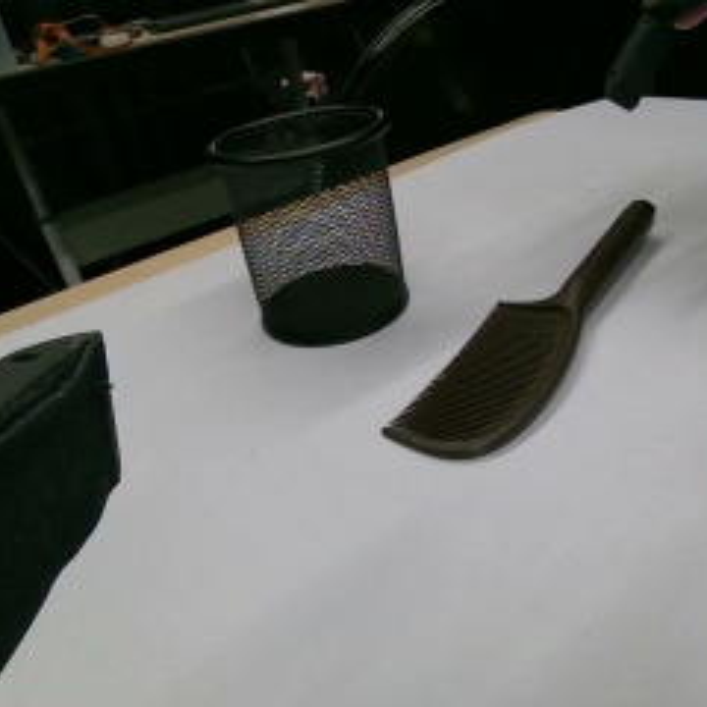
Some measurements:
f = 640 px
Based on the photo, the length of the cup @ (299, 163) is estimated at 12.0 cm.
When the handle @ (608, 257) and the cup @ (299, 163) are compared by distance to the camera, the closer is the cup.
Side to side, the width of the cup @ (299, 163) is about 7.5 cm.
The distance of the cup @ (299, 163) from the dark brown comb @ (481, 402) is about 13.0 cm.
